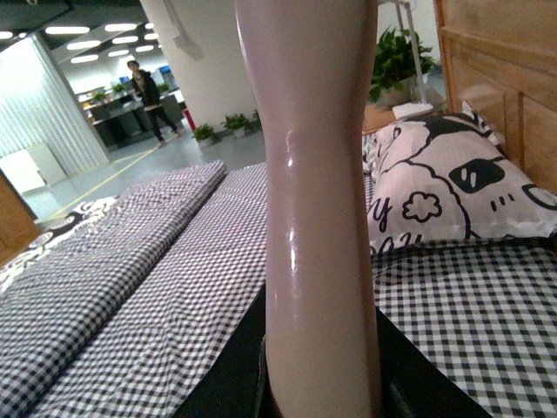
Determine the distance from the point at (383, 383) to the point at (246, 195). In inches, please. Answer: 51.7 in.
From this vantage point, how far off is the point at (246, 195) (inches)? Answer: 54.0 in.
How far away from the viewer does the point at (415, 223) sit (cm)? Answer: 66.8 cm.
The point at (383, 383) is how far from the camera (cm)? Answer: 7.2 cm.
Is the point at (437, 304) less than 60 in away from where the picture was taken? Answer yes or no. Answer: Yes.
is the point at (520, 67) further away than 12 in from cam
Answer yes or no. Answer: Yes.
